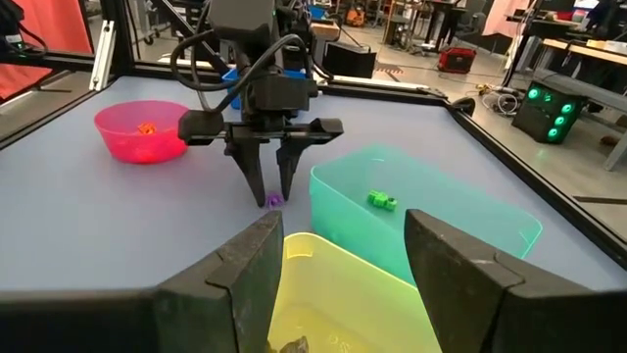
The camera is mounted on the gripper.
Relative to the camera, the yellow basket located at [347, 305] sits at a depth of 23.4 cm.
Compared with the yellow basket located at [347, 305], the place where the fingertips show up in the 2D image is higher.
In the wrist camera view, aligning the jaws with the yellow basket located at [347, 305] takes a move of 1.5 cm to the right and 11.6 cm down.
